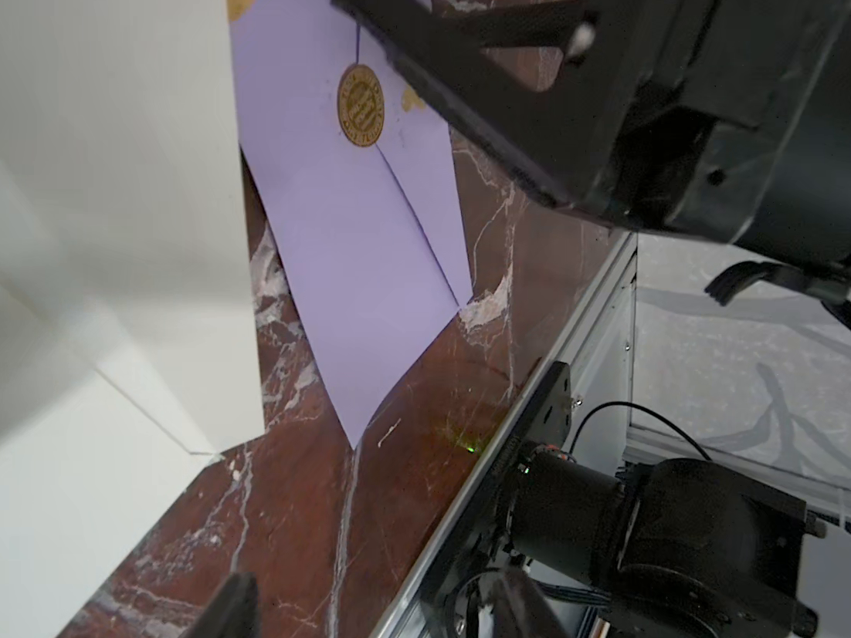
(1) Is the offset between the paper at pixel [361, 207] and the gripper's pointing line larger than 0.01 meters? Yes or no?
Solution: yes
(2) Up or down in the image: which way must the paper at pixel [361, 207] move to reach the gold seal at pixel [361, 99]?
Solution: up
